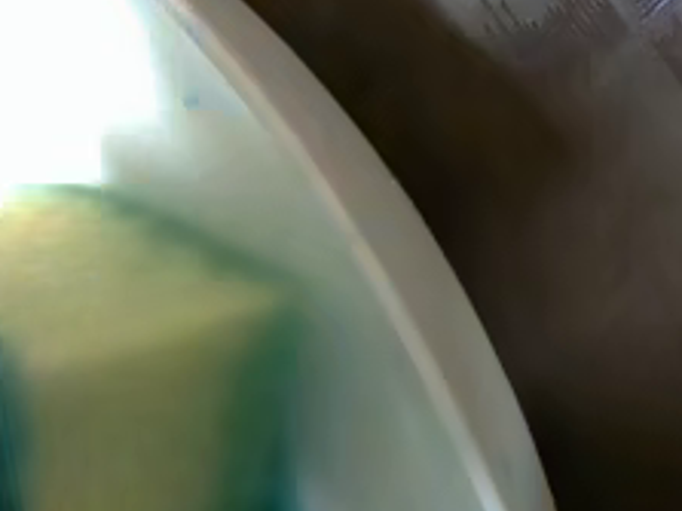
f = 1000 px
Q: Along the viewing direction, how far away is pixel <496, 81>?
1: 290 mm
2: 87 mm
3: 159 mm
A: 2
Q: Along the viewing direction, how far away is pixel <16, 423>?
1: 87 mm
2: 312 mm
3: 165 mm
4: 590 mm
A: 1
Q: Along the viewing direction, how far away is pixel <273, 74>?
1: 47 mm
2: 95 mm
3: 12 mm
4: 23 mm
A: 2
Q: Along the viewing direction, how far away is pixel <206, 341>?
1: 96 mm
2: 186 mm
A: 1
